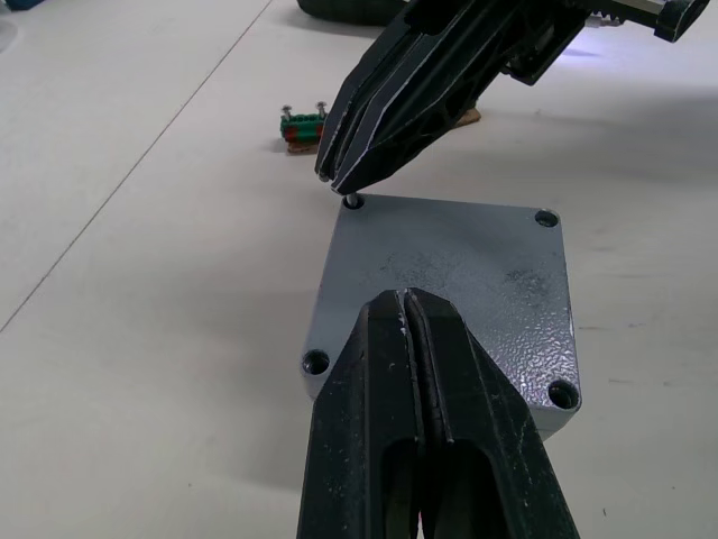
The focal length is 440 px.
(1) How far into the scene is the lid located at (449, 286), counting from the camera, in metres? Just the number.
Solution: 0.130
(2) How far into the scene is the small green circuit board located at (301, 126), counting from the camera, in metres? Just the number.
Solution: 0.242
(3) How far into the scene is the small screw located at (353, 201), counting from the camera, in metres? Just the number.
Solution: 0.137
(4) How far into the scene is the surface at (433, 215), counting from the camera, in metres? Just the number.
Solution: 0.144
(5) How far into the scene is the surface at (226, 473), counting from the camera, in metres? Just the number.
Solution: 0.149
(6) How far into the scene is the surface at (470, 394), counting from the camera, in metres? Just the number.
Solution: 0.062
